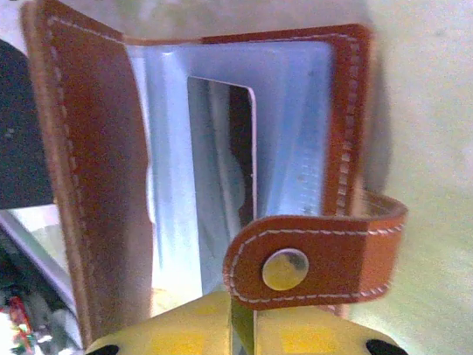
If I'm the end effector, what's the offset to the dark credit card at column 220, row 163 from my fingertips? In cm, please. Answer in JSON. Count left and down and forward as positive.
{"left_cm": 0.7, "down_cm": -2.7, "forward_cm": 3.5}
